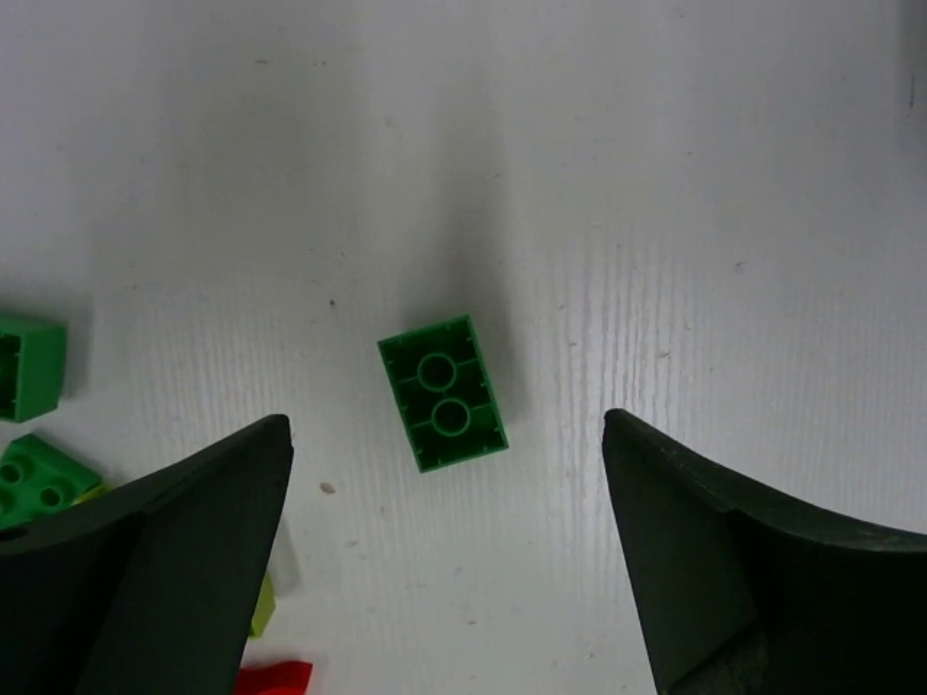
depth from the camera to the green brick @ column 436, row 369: 19 centimeters
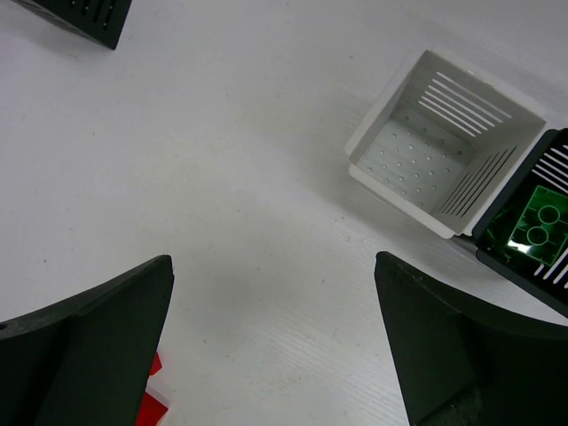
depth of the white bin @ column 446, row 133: 28 centimeters
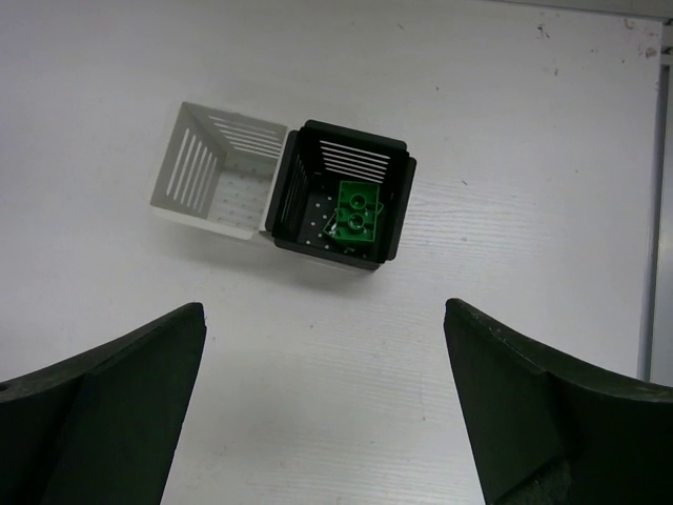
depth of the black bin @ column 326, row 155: 31 centimeters
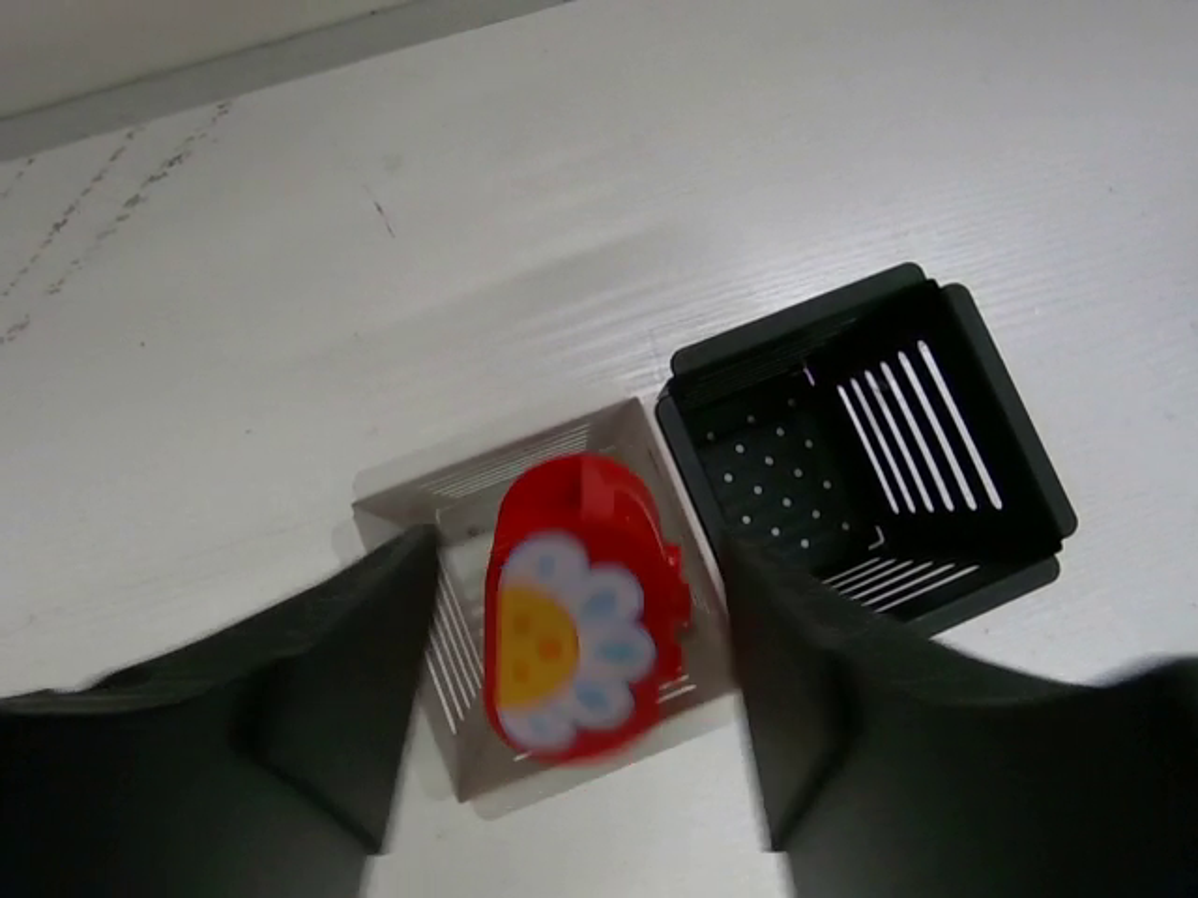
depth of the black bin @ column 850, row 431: 27 centimeters
